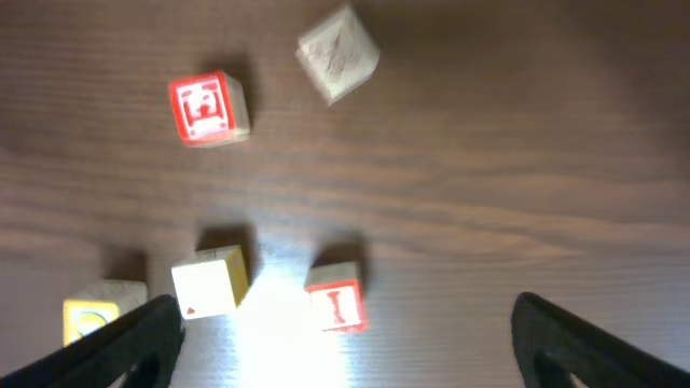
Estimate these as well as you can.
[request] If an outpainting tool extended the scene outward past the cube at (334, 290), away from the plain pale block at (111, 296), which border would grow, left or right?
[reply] right
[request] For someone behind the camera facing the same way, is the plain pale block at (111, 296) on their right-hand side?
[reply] no
